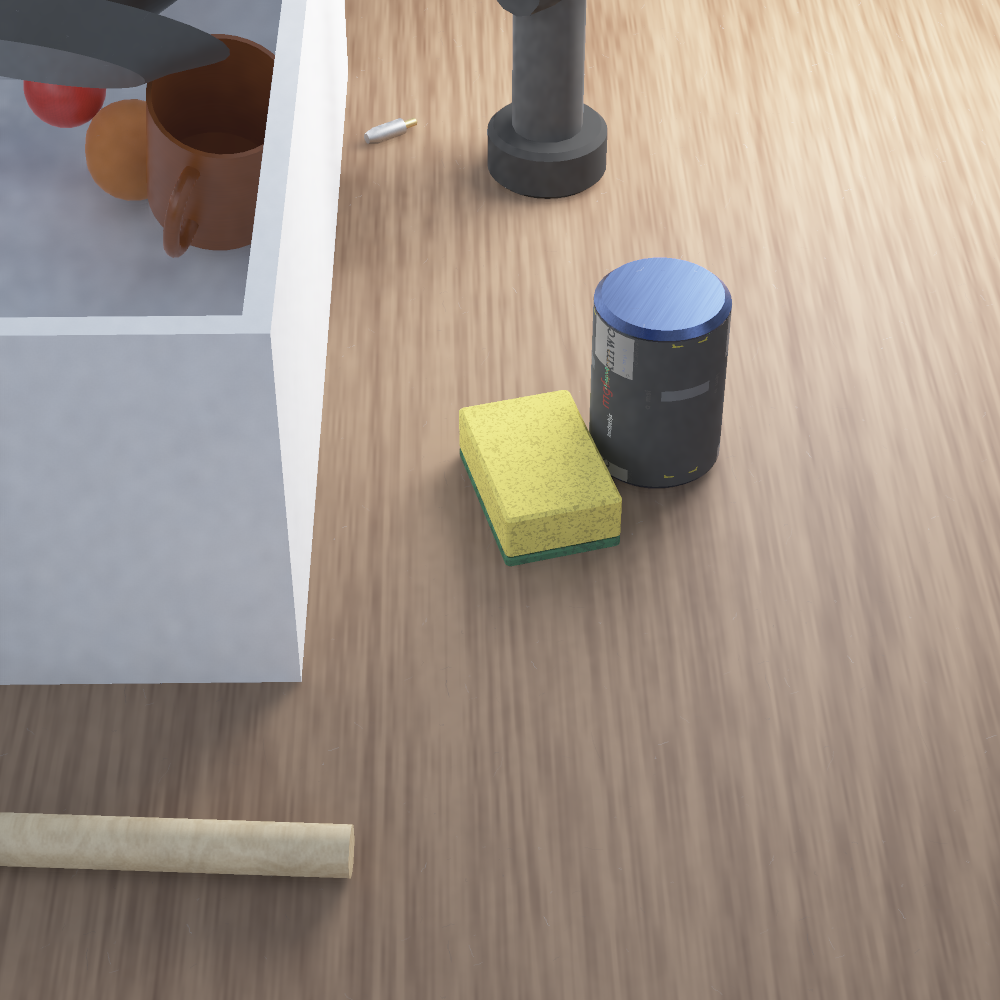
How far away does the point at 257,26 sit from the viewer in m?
1.502

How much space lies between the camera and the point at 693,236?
4.550 ft

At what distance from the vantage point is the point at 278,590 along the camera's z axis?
1.050 metres

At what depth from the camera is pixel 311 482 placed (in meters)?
1.171

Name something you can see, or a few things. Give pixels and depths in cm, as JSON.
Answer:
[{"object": "mug", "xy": [215, 125], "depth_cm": 137.7}, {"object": "can", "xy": [659, 371], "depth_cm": 114.3}]

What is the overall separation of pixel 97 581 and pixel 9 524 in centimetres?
5.3

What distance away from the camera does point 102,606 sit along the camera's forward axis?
41.55 inches

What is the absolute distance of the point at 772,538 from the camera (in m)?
1.172

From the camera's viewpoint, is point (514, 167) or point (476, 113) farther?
point (476, 113)

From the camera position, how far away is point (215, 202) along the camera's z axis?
130.2cm

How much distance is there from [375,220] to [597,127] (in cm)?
15.9

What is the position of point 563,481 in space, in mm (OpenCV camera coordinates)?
(34, -10, 1156)

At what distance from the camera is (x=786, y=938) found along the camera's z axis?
0.973 m

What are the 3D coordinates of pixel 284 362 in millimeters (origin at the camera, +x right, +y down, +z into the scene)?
(-101, -64, 1014)

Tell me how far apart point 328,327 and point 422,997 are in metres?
0.493

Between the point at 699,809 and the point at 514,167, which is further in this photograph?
the point at 514,167

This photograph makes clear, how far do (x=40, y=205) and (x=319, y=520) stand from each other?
36.4cm

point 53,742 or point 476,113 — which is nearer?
point 53,742
